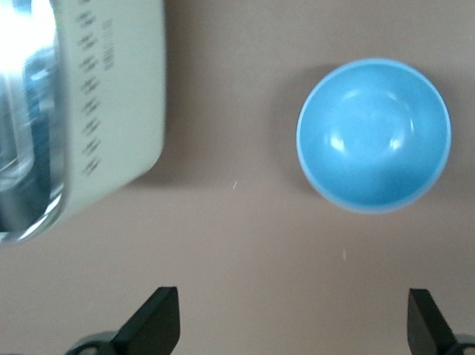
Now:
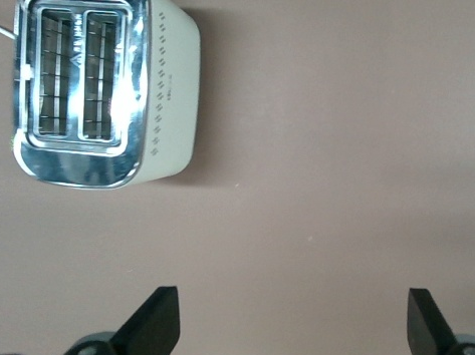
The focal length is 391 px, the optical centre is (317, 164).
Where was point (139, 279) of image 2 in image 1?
[105, 313]
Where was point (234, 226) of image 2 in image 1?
[234, 240]
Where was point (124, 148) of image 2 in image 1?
[29, 171]
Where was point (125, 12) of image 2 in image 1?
out of view
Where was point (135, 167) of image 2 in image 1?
[55, 201]
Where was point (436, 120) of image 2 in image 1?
out of view
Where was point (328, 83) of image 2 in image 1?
[371, 26]
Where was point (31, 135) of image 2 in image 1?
out of view
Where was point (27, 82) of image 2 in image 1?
out of view
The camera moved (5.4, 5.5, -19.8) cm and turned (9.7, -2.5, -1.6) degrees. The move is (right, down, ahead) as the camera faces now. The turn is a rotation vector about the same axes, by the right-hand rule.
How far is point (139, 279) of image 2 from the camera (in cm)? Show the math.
Match in image 1: (105, 313)
Lens distortion: small
Corrected for the turn = (105, 313) rotated by (-9.7, 2.5, 1.6) degrees = (105, 384)
Disparity in y = 384 − 279 = 105 px
Pixels from centre = 384 − 164 = 220 px
Depth = (focal length × move down − pixels from centre × move ahead) / disparity = (391 × 5.5 − 220 × (-19.8)) / 105 = (2150.5 − (-4356)) / 105 = 6506.5 / 105 = 62.0 cm
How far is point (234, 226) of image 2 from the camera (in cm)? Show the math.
Match in image 1: (234, 240)
Lens distortion: small
Corrected for the turn = (234, 240) rotated by (-9.7, 2.5, 1.6) degrees = (245, 308)
Disparity in y = 308 − 226 = 82 px
Pixels from centre = 308 − 164 = 144 px
Depth = (focal length × move down − pixels from centre × move ahead) / disparity = (391 × 5.5 − 144 × (-19.8)) / 82 = (2150.5 − (-2851.2)) / 82 = 5001.7 / 82 = 61.0 cm
